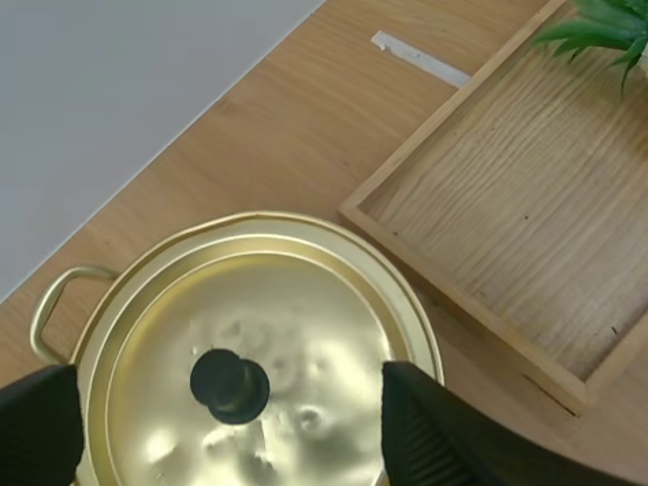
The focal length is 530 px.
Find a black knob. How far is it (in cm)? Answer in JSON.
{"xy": [228, 384], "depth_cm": 20.1}
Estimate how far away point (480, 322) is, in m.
0.261
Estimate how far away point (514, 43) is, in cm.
32.4
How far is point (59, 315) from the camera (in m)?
0.353
